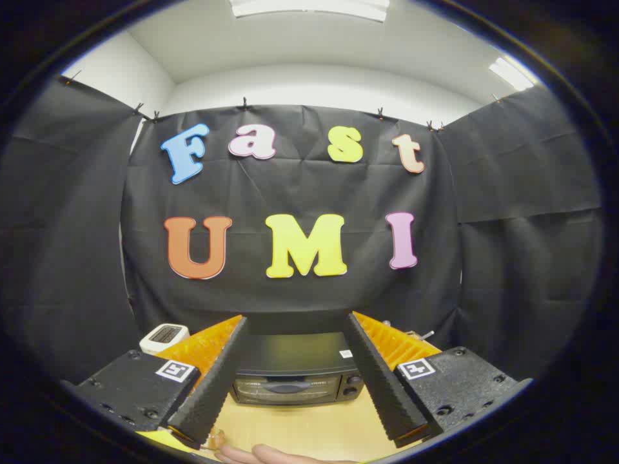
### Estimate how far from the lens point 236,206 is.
roughly 84.8 centimeters

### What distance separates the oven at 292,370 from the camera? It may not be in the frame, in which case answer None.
roughly 36.7 centimeters

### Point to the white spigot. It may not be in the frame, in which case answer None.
None

